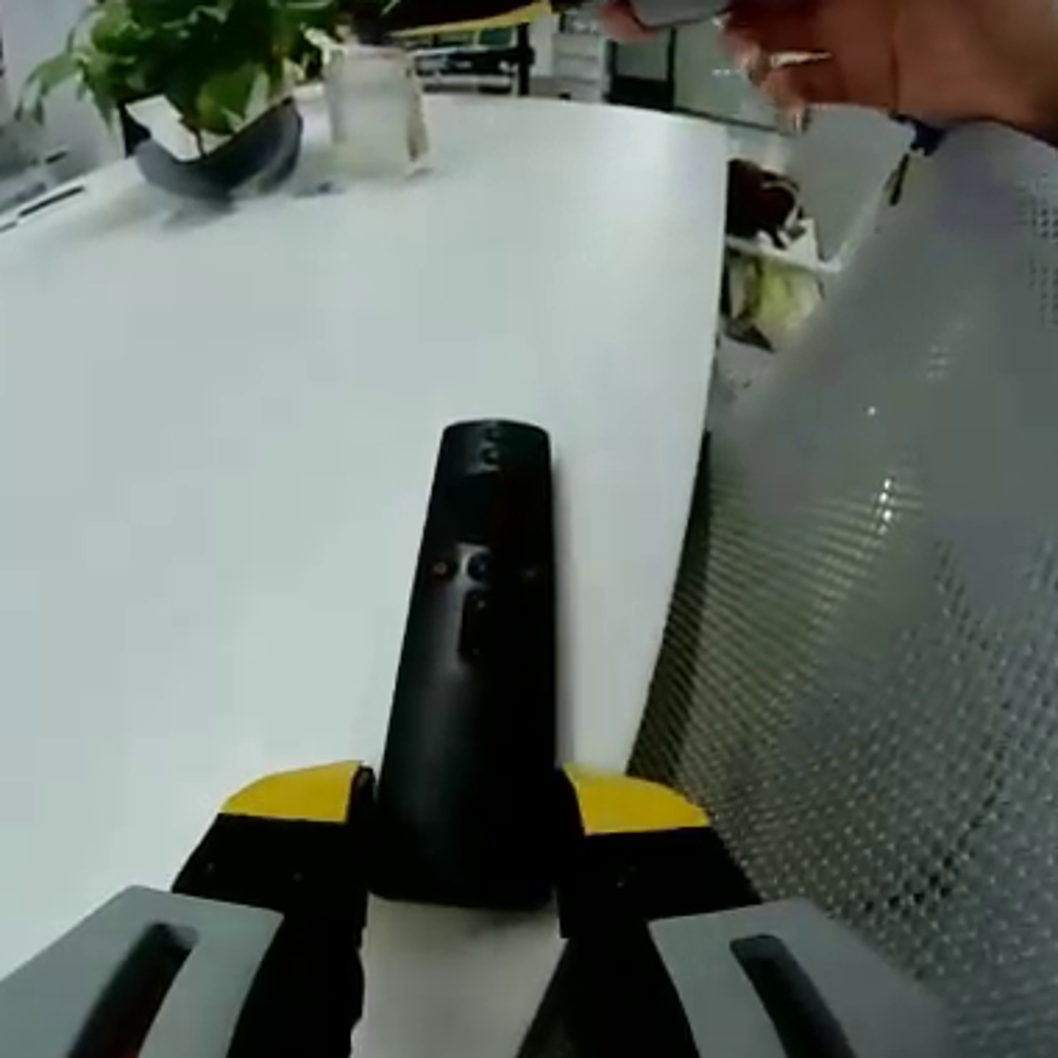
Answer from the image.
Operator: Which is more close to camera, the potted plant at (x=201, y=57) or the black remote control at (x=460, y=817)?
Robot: The black remote control
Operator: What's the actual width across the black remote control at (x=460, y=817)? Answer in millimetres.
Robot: About 33 millimetres
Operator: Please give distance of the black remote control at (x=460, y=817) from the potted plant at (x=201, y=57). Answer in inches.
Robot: About 25.4 inches
